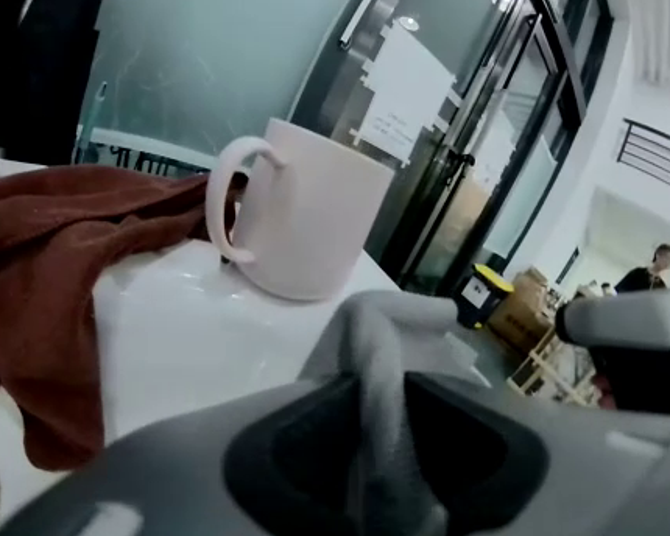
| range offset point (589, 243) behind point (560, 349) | 2.3 m |
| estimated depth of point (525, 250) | 2.1 m |
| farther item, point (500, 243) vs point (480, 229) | point (500, 243) |
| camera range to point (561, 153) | 1.7 m |
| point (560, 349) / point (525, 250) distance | 1.4 m |
